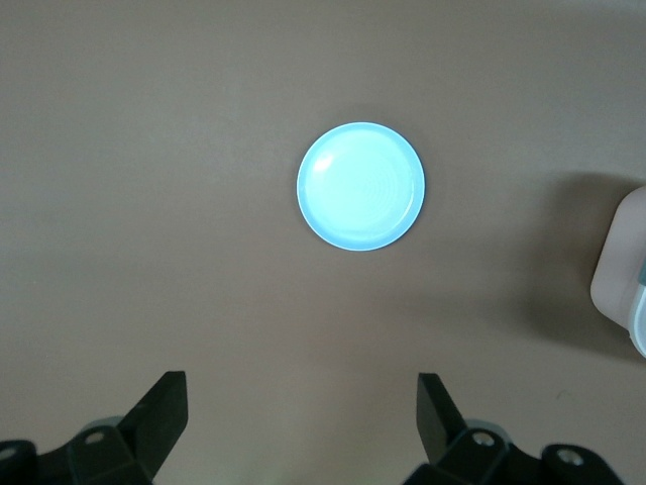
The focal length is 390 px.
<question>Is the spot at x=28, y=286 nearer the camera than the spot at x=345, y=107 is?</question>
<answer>No</answer>
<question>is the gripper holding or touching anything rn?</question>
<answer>No, the gripper is open and isn't holding or touching any object.</answer>
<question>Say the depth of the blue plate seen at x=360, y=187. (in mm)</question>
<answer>581</answer>
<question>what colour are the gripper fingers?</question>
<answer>Black</answer>
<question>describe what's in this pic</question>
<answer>A round, shallow plate-like object lies on a plain surface, with two black gripper fingers at the bottom and part of a pale rounded object at the right edge.</answer>
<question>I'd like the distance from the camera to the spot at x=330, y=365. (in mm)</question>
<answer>631</answer>
